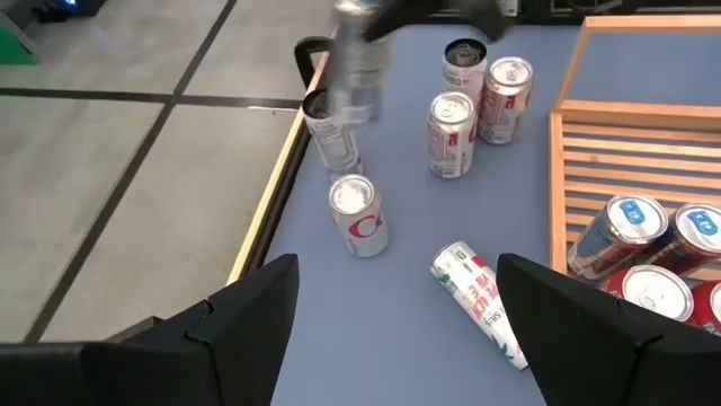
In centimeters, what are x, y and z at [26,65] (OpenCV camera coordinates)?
(-212.7, -89.0, 227.7)

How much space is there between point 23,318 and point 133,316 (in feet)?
1.519

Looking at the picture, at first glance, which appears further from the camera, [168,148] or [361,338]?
[168,148]

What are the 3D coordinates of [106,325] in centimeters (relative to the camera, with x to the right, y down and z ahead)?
(-96.1, 43.9, 134.6)

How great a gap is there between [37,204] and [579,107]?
2171mm

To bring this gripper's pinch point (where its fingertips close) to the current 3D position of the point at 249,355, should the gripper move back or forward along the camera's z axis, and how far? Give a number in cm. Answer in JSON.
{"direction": "back", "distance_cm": 3.7}

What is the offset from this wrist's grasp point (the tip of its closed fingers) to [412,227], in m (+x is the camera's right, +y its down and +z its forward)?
(0.063, 0.011, 0.441)

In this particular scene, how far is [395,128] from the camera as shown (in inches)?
26.09

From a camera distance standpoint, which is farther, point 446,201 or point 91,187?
point 91,187

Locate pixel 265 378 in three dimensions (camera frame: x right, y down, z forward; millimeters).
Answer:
(-22, 38, 82)

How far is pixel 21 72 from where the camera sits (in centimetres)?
224.2

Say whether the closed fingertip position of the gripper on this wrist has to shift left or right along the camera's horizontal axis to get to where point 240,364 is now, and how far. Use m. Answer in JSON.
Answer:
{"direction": "left", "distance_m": 0.034}

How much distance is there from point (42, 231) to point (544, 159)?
2.000 m

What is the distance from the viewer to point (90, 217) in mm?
1613

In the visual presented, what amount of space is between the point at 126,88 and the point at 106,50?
0.486 m

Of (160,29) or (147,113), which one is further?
(160,29)

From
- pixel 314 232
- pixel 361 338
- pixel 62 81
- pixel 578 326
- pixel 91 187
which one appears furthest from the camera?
pixel 62 81

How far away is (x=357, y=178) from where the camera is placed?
17.12 inches

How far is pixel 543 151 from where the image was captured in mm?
603

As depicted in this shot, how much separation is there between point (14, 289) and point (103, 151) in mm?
715

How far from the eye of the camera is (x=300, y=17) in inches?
87.34

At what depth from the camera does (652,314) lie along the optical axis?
2.57 inches

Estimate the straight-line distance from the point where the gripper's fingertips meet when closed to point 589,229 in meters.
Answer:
0.382

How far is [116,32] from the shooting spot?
2.387 meters

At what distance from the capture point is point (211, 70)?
2.048m

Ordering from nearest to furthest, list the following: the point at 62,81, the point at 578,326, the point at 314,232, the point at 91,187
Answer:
the point at 578,326 < the point at 314,232 < the point at 91,187 < the point at 62,81

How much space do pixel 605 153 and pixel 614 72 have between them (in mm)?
180
